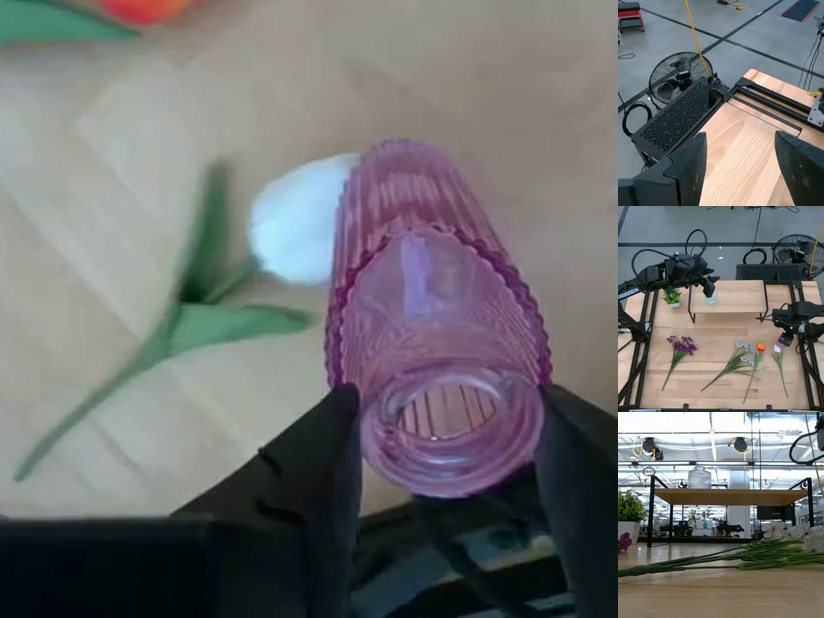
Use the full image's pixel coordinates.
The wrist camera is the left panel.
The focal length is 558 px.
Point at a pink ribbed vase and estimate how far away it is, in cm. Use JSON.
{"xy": [430, 326], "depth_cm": 10.0}
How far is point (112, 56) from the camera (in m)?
0.181
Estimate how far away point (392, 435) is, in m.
0.098
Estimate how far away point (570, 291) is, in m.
0.191
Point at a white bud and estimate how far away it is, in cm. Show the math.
Location: (296, 217)
Opposite edges: (281, 280), (310, 161)
Span in pixels = √((310 − 281)² + (280 − 161)²) = 122 px
Physical span ≈ 3.8 cm
Distance from the camera = focal length × physical span / span in pixels = 558 × 3.8 / 122 = 17.4 cm
